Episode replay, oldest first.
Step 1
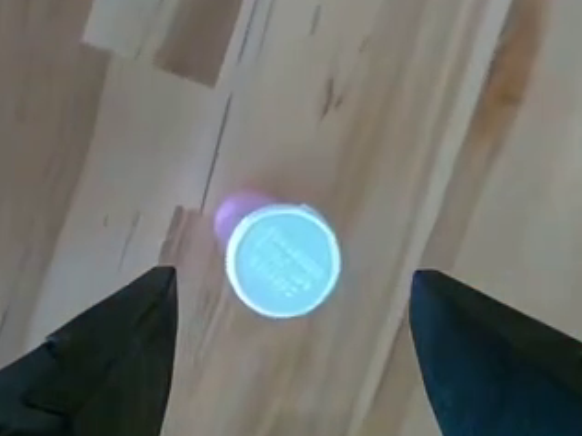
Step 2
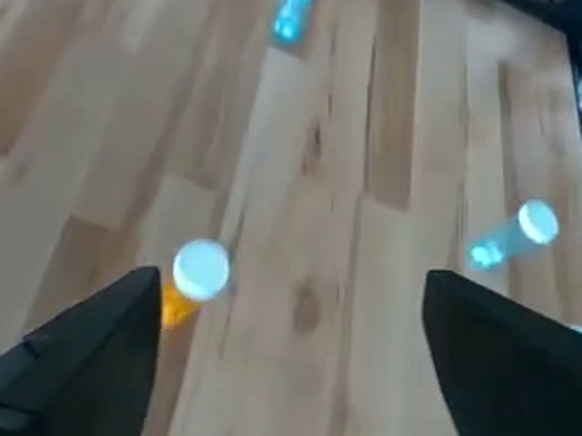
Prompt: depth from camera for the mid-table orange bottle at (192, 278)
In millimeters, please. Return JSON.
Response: {"result_mm": 284}

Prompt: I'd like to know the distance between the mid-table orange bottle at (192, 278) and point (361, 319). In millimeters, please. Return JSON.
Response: {"result_mm": 145}

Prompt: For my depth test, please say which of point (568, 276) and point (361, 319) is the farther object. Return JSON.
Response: {"result": "point (568, 276)"}

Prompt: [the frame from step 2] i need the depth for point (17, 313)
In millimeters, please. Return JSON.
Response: {"result_mm": 300}

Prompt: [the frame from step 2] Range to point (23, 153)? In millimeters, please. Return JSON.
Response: {"result_mm": 336}

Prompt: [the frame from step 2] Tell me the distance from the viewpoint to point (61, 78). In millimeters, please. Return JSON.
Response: {"result_mm": 368}

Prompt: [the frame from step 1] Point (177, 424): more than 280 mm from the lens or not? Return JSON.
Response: {"result": false}

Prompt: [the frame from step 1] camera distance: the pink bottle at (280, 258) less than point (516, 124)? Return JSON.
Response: {"result": true}

